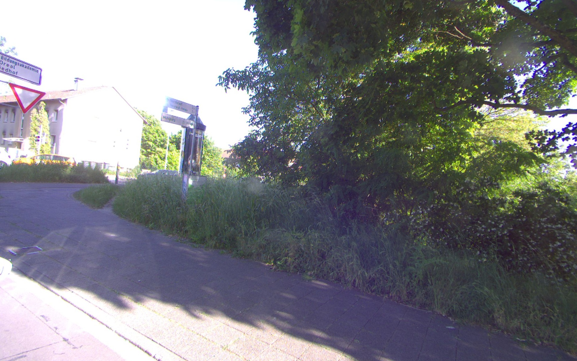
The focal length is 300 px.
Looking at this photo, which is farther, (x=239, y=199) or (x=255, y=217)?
(x=239, y=199)

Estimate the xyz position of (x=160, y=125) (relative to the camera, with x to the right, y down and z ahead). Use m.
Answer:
(-31.84, -14.78, 72.72)

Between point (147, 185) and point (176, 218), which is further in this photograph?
point (147, 185)

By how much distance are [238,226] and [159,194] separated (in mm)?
2674

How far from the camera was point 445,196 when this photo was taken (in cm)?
689

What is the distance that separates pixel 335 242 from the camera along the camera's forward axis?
5.41 meters

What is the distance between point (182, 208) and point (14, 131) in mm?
44829

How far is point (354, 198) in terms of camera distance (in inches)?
305

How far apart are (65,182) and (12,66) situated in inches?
250

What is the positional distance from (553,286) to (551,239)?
2214 mm

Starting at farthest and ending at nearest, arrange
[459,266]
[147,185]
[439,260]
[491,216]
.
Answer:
[147,185] > [491,216] > [459,266] > [439,260]

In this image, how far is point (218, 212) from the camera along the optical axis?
22.5 ft

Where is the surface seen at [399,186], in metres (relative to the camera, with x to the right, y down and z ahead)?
(2.71, -0.05, 7.29)

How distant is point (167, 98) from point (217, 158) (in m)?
40.8

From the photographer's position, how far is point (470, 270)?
4640 mm

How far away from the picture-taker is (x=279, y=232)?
5566 millimetres

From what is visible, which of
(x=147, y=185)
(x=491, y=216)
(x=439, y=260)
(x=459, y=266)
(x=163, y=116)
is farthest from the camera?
(x=147, y=185)

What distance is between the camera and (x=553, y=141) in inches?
250

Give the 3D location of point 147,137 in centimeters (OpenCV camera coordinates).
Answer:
(-2897, -1005, 6026)

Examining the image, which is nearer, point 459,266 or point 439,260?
point 439,260

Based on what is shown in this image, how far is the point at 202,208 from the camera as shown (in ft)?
20.7

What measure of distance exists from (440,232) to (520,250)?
5.29ft

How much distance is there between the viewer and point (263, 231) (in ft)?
19.3
